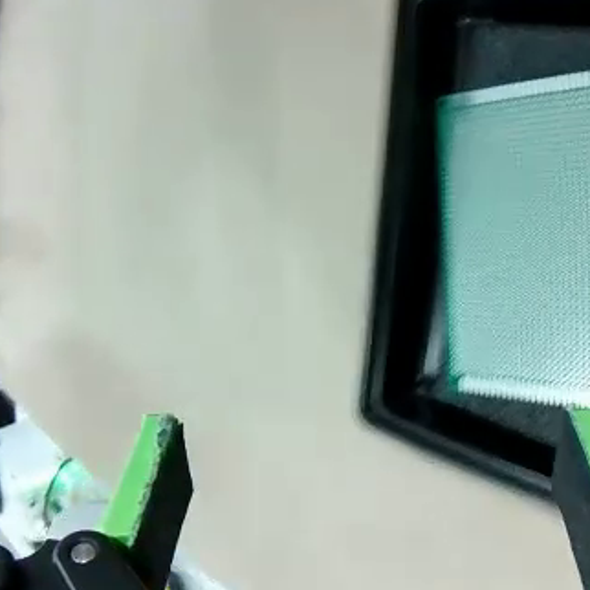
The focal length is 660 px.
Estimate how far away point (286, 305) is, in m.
0.344
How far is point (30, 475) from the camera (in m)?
0.831
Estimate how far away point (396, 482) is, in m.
0.303
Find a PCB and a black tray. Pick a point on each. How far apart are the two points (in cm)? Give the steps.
PCB: at (543, 239), depth ≈ 23.8 cm
Black tray: at (391, 246), depth ≈ 26.0 cm
Difference across the image ≈ 5.6 cm
Depth difference = 26.0 - 23.8 = 2.2 cm
Distance = sqrt(difference across the image^2 + depth difference^2) = sqrt(5.6^2 + 2.2^2) = 6.0 cm
